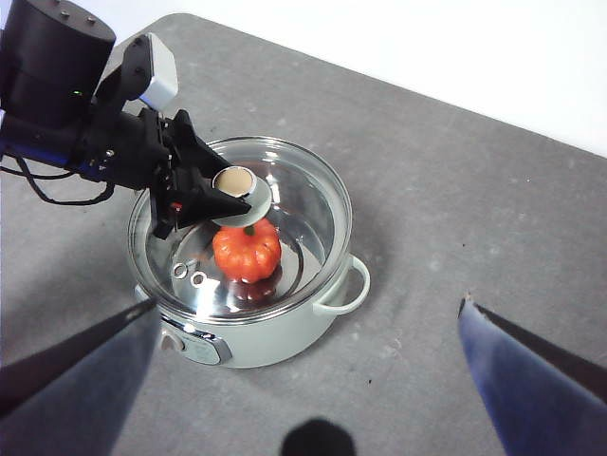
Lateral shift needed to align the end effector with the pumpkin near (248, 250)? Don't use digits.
left seven centimetres
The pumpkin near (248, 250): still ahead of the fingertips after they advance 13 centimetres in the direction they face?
yes
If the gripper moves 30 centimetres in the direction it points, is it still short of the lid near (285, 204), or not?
yes
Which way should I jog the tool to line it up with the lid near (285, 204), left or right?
left
